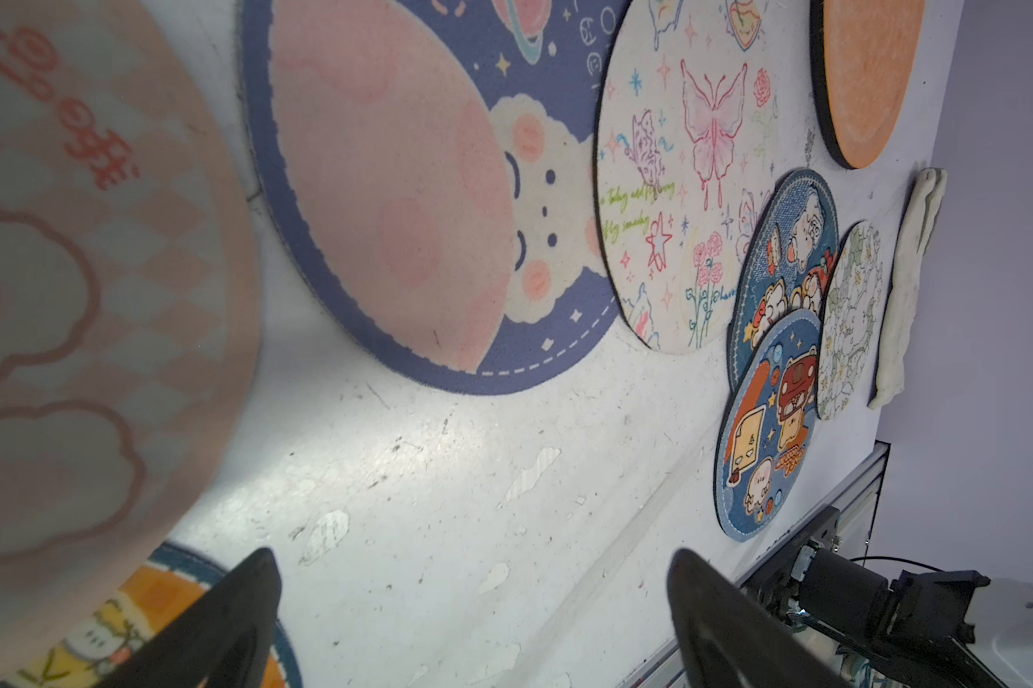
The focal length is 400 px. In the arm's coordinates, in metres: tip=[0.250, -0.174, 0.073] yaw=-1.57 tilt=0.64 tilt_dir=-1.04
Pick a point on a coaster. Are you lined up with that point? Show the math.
Coaster: pixel (772, 417)
Where the gripper would land, going straight down: (397, 476)
Error right in the picture ≈ 0.309 m
Error up in the picture ≈ -0.037 m (measured parallel to the ground, though from here the point appears above the landing spot)
Picture right, in the arm's axes = (cos(yaw), sin(yaw)) = (cos(-1.57), sin(-1.57)) = (0.001, -1.000)
Picture up, in the arm's axes = (-sin(yaw), cos(yaw)) = (1.000, 0.001)
Move = error right · picture right + error up · picture up = 0.309 · (0.001, -1.000) + (-0.037) · (1.000, 0.001) = (-0.037, -0.309) m
Goal = tip + move = (0.250, -0.174) + (-0.037, -0.309) = (0.213, -0.483) m
Length of the move = √((-0.037)² + (-0.309)²) = 0.311 m
Lined up (within 0.02 m)? 0.311 ≥ 0.02, so no
